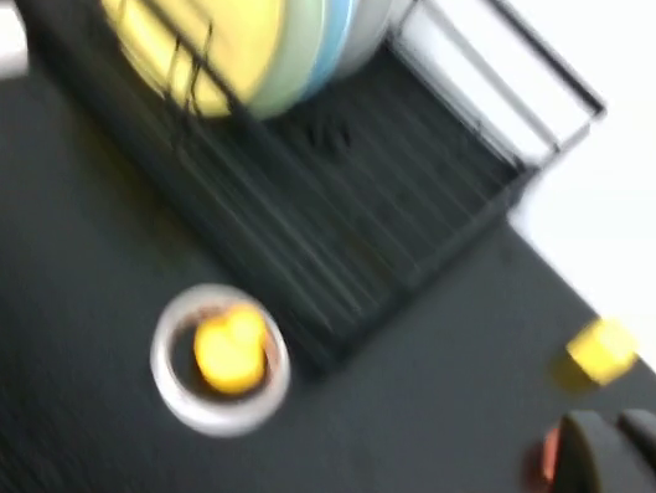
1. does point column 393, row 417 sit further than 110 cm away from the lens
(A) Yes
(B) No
(B)
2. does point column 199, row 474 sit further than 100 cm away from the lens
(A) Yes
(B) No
(B)
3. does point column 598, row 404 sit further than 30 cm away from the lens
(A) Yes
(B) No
(A)
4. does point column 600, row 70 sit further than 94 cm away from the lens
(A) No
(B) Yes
(A)
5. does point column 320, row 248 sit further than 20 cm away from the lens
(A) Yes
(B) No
(A)
